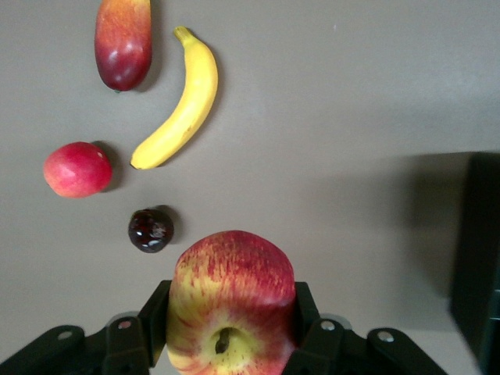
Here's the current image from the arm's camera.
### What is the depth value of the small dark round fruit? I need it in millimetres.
Approximately 402 millimetres.

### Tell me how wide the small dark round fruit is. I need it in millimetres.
Approximately 59 millimetres.

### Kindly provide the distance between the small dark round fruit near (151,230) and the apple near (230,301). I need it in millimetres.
roughly 304 millimetres

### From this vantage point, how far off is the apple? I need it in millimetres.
Looks like 125 millimetres.

